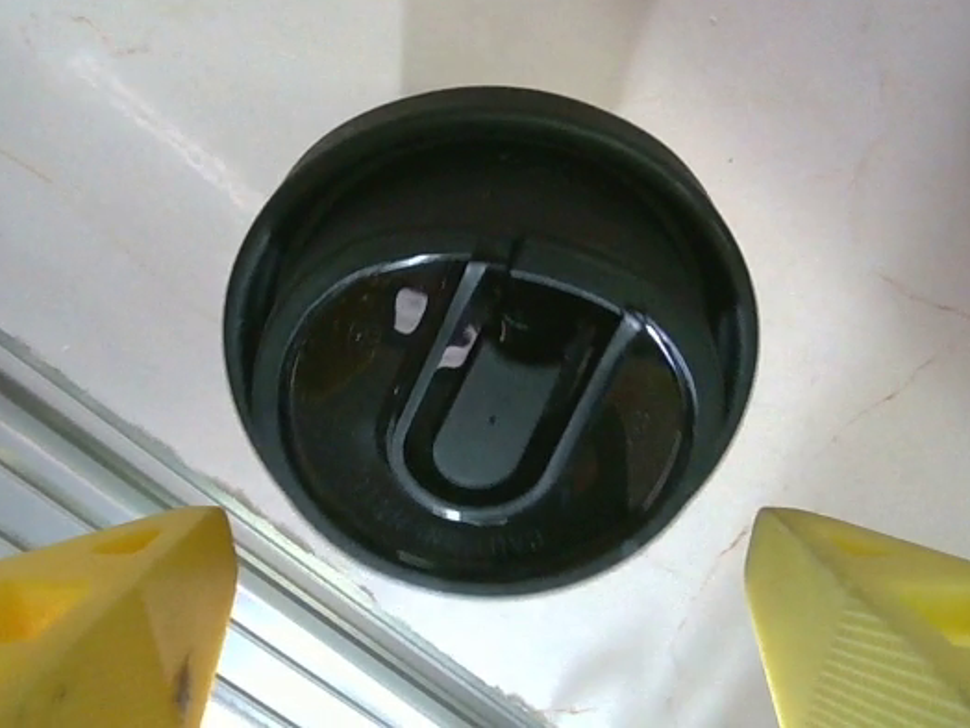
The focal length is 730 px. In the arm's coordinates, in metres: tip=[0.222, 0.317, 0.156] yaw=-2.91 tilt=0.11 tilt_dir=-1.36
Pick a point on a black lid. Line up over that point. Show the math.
Black lid: at (491, 310)
Spot straight below the gripper: (491, 470)
Offset right in the picture ~ 0.000 m
Offset up in the picture ~ 0.027 m
Picture right, in the arm's axes = (cos(yaw), sin(yaw)) = (cos(-2.91), sin(-2.91)) = (-0.973, -0.230)
Picture up, in the arm's axes = (-sin(yaw), cos(yaw)) = (0.230, -0.973)
Move = offset right * picture right + offset up * picture up = 0.000 * (-0.973, -0.230) + 0.027 * (0.230, -0.973) = (0.006, -0.026) m
Target = tip + move = (0.222, 0.317) + (0.006, -0.026) = (0.228, 0.291) m
Distance to move = sqrt(0.006**2 + (-0.026)**2) = 0.027 m
Already lined up (within 0.02 m)? 0.027 >= 0.02, so no
